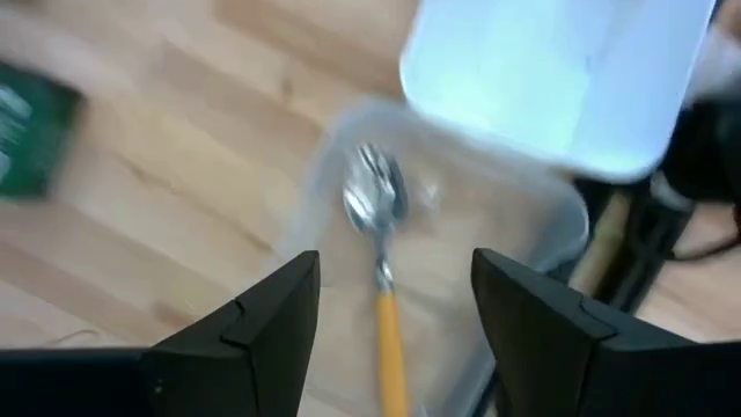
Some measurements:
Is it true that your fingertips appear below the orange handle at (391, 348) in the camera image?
No.

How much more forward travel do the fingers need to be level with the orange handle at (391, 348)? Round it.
Close to 11cm.

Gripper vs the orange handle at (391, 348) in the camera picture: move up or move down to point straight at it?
Down, in its own frame.

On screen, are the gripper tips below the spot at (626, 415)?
No.

